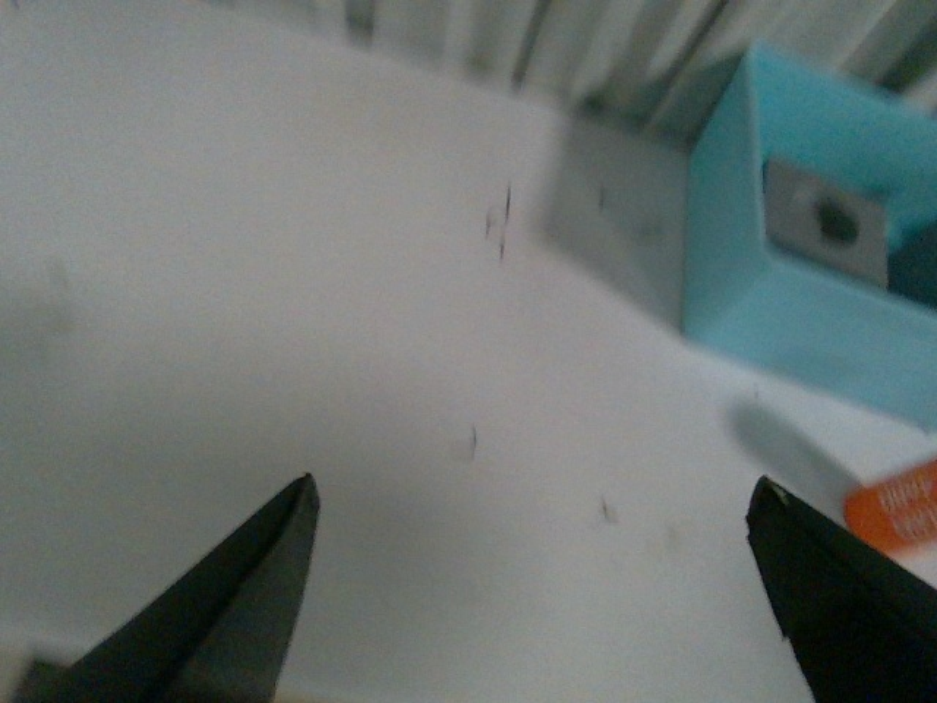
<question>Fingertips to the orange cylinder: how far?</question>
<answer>Approximately 34.9 centimeters.</answer>
